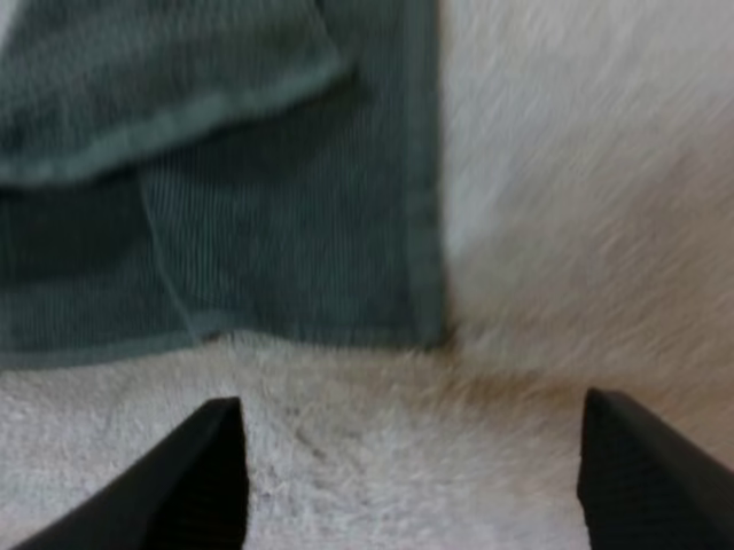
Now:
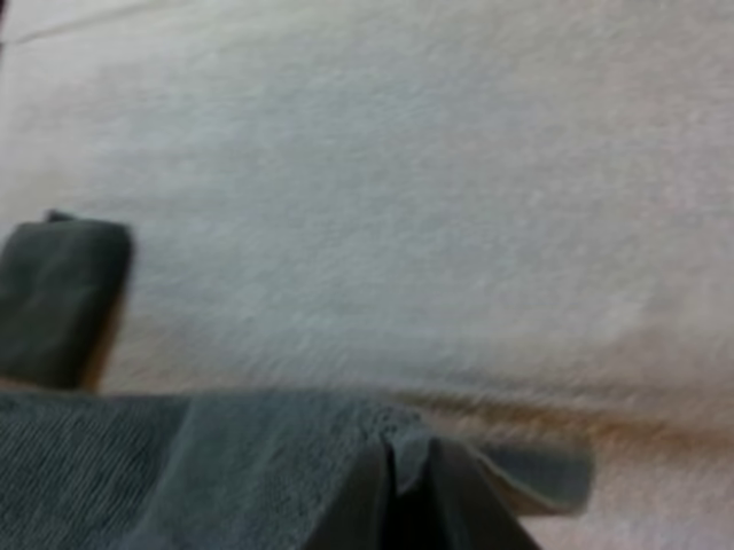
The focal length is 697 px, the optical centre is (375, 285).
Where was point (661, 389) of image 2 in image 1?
[544, 390]
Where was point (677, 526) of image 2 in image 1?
out of view
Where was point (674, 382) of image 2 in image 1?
[564, 377]
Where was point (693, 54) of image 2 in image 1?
out of view
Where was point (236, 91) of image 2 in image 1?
out of view
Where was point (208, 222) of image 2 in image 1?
out of view
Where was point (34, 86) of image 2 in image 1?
out of view
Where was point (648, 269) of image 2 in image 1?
[512, 199]
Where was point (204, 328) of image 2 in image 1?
out of view
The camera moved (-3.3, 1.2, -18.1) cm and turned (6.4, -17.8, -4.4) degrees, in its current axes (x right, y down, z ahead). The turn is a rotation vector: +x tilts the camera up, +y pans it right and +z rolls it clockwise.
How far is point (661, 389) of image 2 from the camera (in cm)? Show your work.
Match in image 1: (544, 390)
Lens distortion: small
Without the rotation = (544, 390) rotated by (-6.4, 17.8, 4.4) degrees = (796, 517)
Disparity in x = 796 - 661 = 135 px
Pixels from centre = 796 - 375 = 421 px
Depth = (focal length · move right - pixels from centre · move ahead) / disparity = (697 · (-3.3) - 421 · (-18.1)) / 135 = (-2300.1 - (-7620.1)) / 135 = 5320 / 135 = 39.4 cm
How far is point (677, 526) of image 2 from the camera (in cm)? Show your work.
Match in image 1: out of view, so can't triangulate
Depth ≈ 36.9 cm
